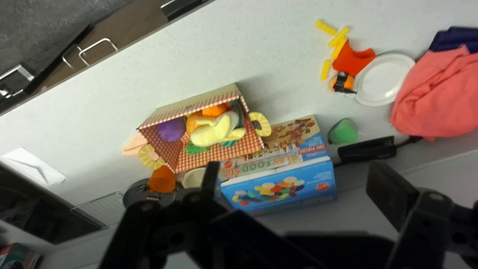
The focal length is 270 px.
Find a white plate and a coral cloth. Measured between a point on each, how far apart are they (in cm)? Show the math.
White plate: pixel (386, 80), depth ≈ 69.4 cm
Coral cloth: pixel (436, 97), depth ≈ 68.2 cm
Gap across the image ≈ 12.6 cm
Depth gap = 69.4 - 68.2 = 1.2 cm
Distance = √(gap across the image² + depth gap²) = √(12.6² + 1.2²) = 12.7 cm
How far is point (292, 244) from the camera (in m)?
0.080
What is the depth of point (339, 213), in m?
0.798
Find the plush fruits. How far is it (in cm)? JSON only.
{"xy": [213, 135], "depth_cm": 61.0}
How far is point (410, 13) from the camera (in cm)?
59.1
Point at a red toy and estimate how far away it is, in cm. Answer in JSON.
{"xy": [349, 61], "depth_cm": 64.2}
